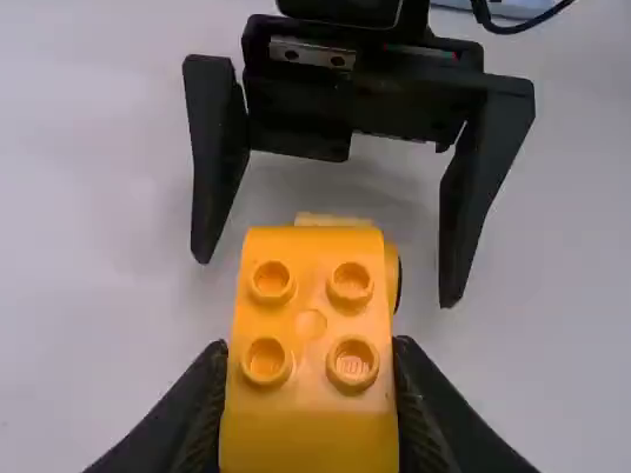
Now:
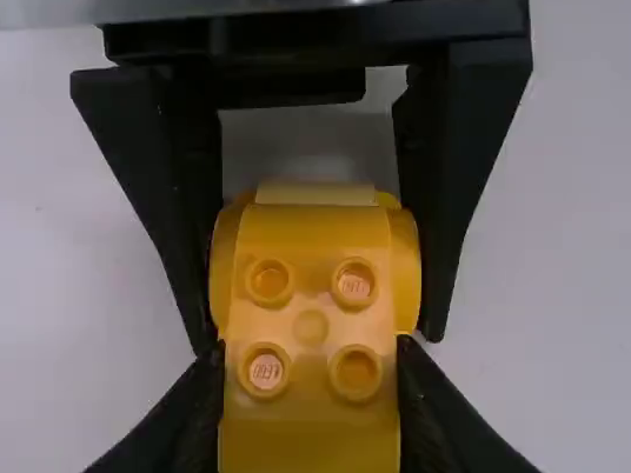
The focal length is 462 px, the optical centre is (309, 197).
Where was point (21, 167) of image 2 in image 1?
[182, 201]
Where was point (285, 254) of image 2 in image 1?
moved
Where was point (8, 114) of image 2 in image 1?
[177, 171]
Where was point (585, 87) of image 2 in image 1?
[560, 212]
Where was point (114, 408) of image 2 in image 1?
hidden
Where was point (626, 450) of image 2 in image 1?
[584, 437]
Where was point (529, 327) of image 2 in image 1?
[515, 348]
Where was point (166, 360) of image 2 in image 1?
hidden
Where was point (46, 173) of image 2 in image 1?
hidden
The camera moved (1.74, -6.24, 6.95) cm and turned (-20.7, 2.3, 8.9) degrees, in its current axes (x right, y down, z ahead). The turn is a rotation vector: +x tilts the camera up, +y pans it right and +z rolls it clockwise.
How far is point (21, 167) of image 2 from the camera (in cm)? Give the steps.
Same point in image 1: (182, 201)
Lens distortion: small
With the camera's turn undone = (182, 201) rotated by (20.7, -2.3, -8.9) degrees = (142, 50)
Parallax in x = 142 - 21 = 121 px
Pixels from centre = 142 - 309 = -167 px
Depth = (focal length * move right - pixels from centre * move ahead) / parallax = (462 * 1.74 - (-167) * 6.95) / 121 = (803.88 - (-1160.65)) / 121 = 1964.53 / 121 = 16.2 cm
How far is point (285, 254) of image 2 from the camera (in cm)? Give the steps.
Same point in image 1: it moved, so can't triangulate
Depth ≈ 9.4 cm
